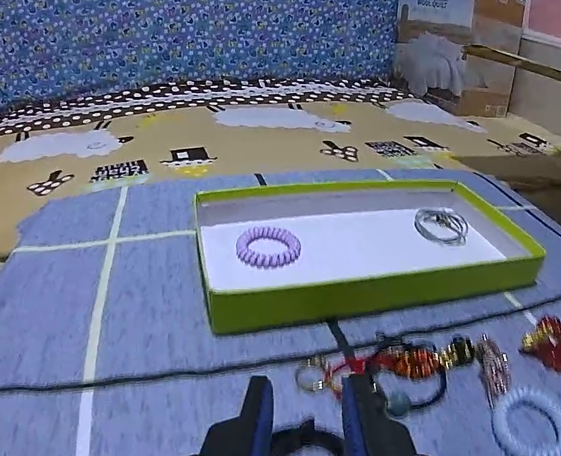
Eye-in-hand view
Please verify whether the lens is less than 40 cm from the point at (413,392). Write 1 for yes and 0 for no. 1
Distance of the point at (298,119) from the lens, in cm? About 104.8 cm from the camera.
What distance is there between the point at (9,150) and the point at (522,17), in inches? Roughly 65.1 in.
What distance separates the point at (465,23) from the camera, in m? About 1.132 m.
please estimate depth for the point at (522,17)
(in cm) About 116.9 cm from the camera.
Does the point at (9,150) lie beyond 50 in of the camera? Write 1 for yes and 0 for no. 0
